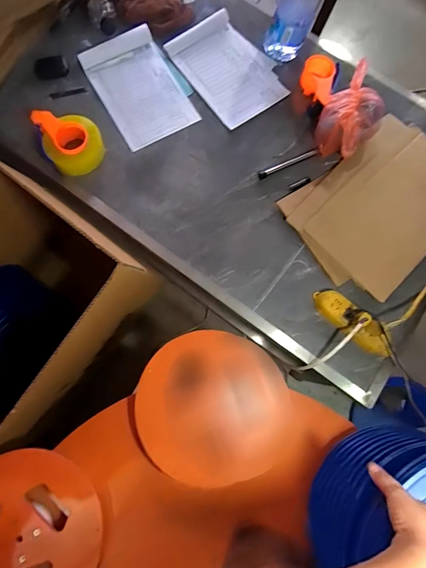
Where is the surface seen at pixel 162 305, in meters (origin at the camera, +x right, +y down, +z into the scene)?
(-0.174, 0.070, 1.165)

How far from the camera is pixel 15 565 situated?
1.864 feet

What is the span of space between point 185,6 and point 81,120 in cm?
46.9

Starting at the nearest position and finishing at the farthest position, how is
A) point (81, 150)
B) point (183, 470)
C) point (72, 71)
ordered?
point (183, 470) < point (81, 150) < point (72, 71)

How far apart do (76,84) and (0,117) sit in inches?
8.31

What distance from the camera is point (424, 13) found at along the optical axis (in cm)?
158.5

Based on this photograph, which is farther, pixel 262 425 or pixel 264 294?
pixel 264 294

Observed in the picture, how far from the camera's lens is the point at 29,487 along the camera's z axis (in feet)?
1.984

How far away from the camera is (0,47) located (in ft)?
2.623

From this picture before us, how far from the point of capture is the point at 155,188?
32.64 inches

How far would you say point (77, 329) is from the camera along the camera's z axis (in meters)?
0.620

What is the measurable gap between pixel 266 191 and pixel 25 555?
33.94 inches

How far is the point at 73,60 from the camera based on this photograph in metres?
0.864

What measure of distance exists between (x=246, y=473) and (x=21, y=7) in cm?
116.2

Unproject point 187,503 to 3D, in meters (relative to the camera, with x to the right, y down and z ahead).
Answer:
(-0.050, 0.411, 0.660)

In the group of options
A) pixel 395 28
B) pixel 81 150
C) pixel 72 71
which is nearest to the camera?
pixel 81 150

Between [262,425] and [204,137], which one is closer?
[262,425]

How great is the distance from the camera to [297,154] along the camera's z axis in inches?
34.79

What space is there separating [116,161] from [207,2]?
1.794 ft

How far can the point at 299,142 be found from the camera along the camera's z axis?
35.11 inches

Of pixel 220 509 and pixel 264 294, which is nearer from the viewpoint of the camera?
pixel 220 509

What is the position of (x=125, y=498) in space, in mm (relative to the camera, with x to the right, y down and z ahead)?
(-164, 397, 643)

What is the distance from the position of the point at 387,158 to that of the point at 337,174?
0.134m
